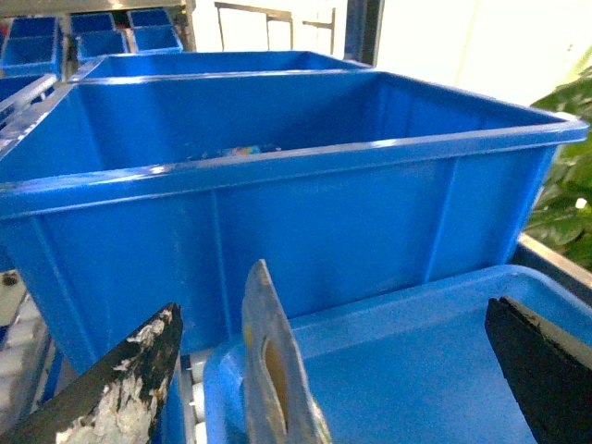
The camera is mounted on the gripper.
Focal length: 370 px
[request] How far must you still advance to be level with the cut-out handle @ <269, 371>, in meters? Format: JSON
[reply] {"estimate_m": 0.039}
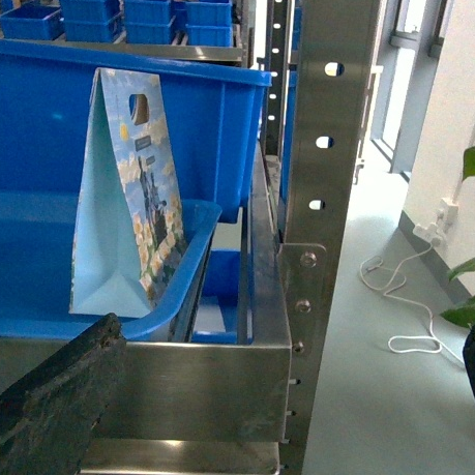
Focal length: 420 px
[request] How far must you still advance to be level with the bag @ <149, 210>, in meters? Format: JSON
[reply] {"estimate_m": 0.182}
